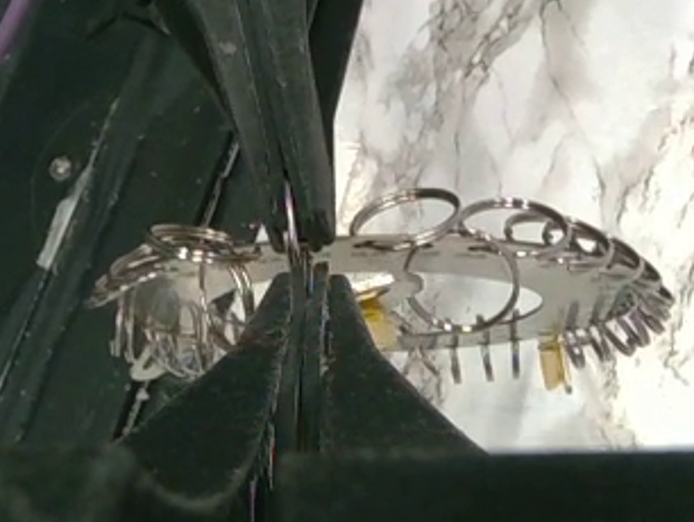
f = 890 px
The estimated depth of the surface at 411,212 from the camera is 412 mm.
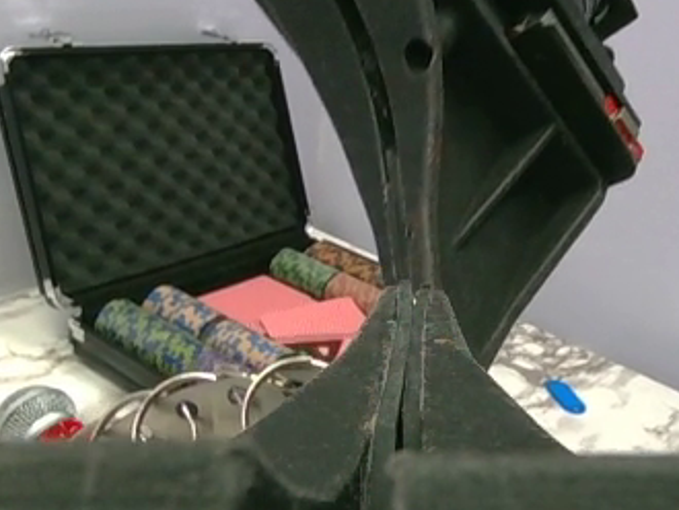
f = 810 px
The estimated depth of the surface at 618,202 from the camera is 775 mm.
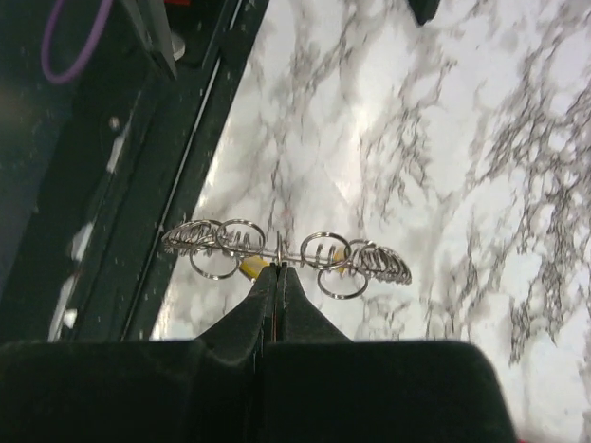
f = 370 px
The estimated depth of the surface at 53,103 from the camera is 387 mm.
